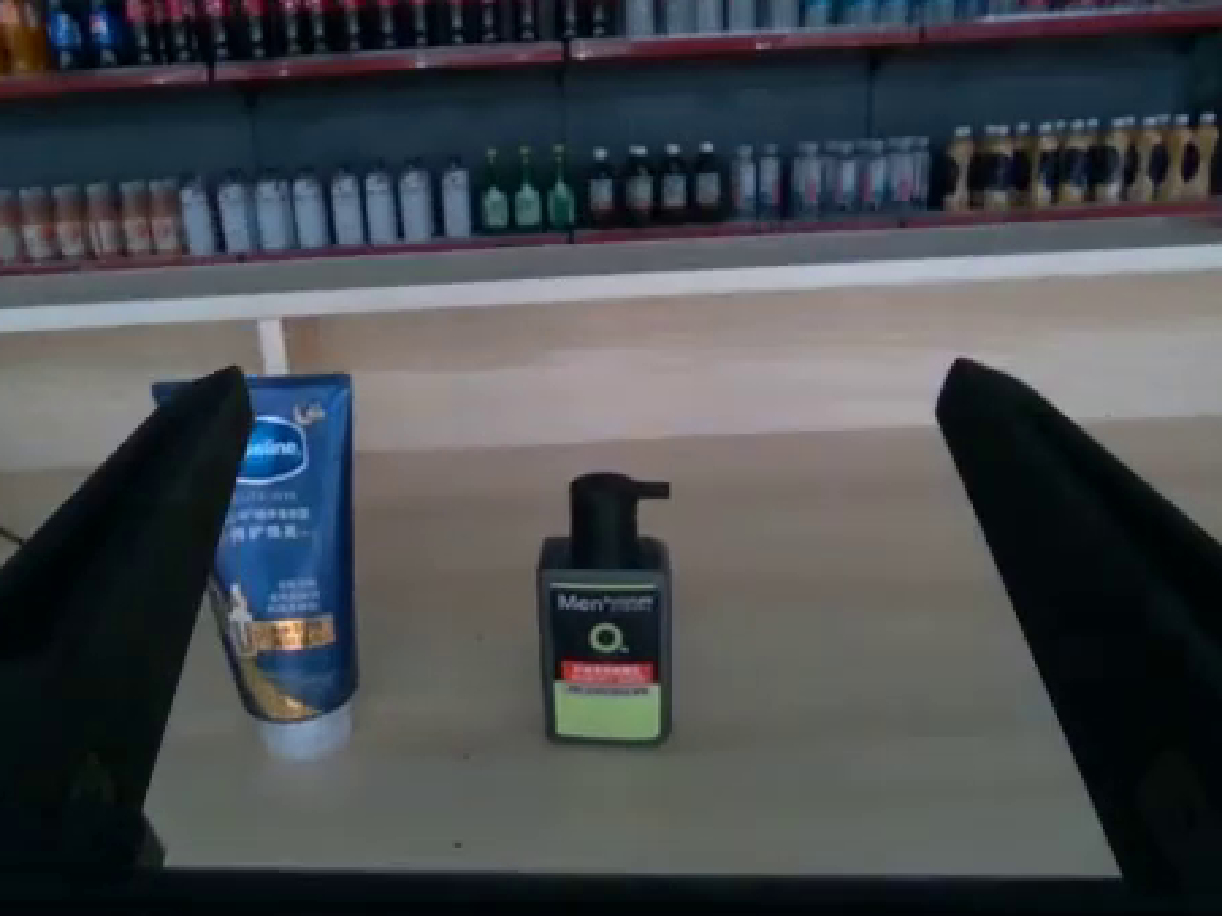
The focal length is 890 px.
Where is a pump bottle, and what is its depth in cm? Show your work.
Position in the image: (605, 616)
Endpoints: (540, 608), (667, 608)
Apparent size = 667 − 540 = 127 px
Actual size ≈ 5.7 cm
Distance = focal length × actual size ÷ apparent size = 890 × 5.7 ÷ 127 = 39.9 cm
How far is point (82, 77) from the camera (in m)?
1.895
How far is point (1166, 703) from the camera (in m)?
0.079
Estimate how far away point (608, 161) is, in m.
2.129
